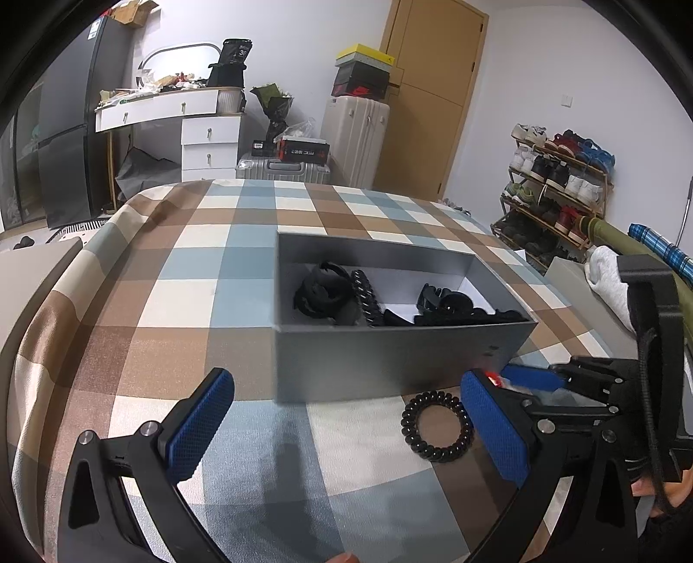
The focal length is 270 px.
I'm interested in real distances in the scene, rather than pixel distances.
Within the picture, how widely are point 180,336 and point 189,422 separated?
0.397 ft

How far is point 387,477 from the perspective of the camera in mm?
120

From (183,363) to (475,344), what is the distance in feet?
0.615

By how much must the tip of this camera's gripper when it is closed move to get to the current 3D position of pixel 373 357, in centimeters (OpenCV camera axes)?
(1.4, -0.3, 0.2)

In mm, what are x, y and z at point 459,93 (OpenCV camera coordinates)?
(960, -1719, 1622)

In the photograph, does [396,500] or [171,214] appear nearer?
[396,500]

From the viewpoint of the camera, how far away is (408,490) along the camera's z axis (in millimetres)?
115

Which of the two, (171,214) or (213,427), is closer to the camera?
(213,427)

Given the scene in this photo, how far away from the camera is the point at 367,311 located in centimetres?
17.4

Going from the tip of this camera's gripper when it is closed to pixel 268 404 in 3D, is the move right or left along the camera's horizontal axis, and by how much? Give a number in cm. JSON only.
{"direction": "left", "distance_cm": 4.6}

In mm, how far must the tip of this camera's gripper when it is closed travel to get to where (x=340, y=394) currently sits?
30

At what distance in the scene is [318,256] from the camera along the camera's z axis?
196mm

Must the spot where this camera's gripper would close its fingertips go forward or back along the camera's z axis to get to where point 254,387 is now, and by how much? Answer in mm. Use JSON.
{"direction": "forward", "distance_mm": 20}

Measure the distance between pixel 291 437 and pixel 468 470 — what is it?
110 millimetres

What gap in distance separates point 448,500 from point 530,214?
62.89 inches

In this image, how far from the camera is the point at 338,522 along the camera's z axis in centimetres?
9.6

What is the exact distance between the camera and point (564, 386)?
143 millimetres

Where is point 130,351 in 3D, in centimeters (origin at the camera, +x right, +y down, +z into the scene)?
(-15.3, 3.9, 14.0)

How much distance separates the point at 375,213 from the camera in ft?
1.488

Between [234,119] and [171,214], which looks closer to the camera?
[171,214]

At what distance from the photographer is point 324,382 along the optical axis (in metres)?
0.139

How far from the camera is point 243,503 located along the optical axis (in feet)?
0.307

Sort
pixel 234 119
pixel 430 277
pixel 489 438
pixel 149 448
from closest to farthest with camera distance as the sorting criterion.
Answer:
pixel 149 448 → pixel 489 438 → pixel 430 277 → pixel 234 119

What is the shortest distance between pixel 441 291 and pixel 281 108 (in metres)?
1.658

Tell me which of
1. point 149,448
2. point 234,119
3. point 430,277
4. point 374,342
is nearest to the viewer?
point 149,448

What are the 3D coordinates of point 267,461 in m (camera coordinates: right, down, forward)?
(-0.041, 0.086, 0.116)

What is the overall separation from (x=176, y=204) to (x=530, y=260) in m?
1.641
